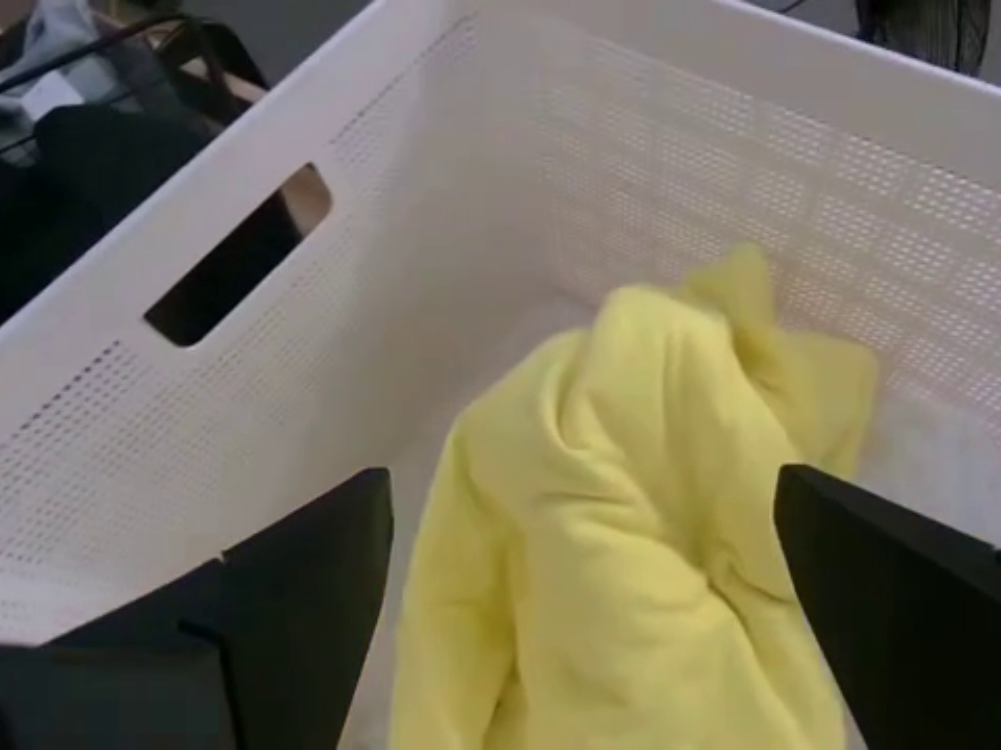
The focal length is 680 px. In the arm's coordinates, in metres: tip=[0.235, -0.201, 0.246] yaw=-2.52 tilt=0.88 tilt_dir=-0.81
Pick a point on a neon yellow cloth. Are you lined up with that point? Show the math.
Neon yellow cloth: pixel (614, 519)
Going straight down, the gripper lands at: (630, 608)
Error right in the picture ≈ -0.003 m
Error up in the picture ≈ 0.025 m
Picture right, in the arm's axes = (cos(yaw), sin(yaw)) = (cos(-2.52), sin(-2.52)) = (-0.813, -0.582)
Picture up, in the arm's axes = (-sin(yaw), cos(yaw)) = (0.582, -0.813)
Move = error right × picture right + error up × picture up = -0.003 × (-0.813, -0.582) + 0.025 × (0.582, -0.813) = (0.017, -0.019) m
New position = tip + move = (0.235, -0.201) + (0.017, -0.019) = (0.252, -0.220) m
Distance to move = √(0.017² + (-0.019)²) = 0.025 m
Lined up (within 0.02 m)? 0.025 ≥ 0.02, so no
